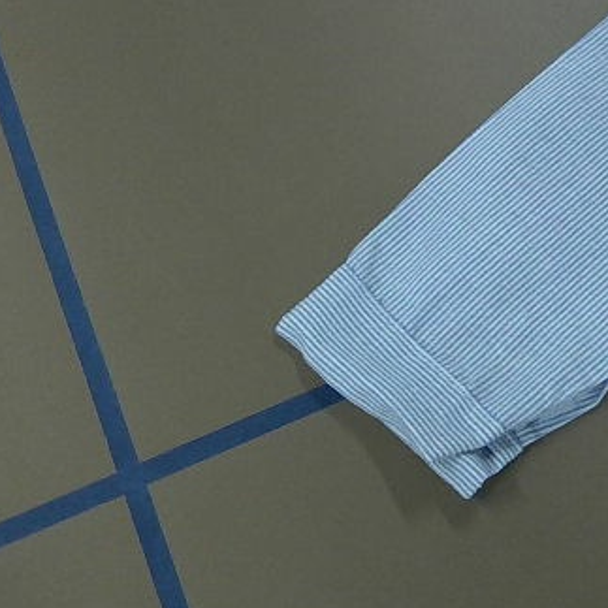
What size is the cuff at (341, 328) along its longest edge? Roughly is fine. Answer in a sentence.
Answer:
The physical length of the cuff at (341, 328) comes to roughly 11cm.
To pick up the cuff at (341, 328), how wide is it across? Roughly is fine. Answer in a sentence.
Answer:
The physical width of the cuff at (341, 328) comes out to 4cm.
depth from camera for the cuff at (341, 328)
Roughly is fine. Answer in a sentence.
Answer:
From where the picture was taken, the cuff at (341, 328) is about 38cm away.
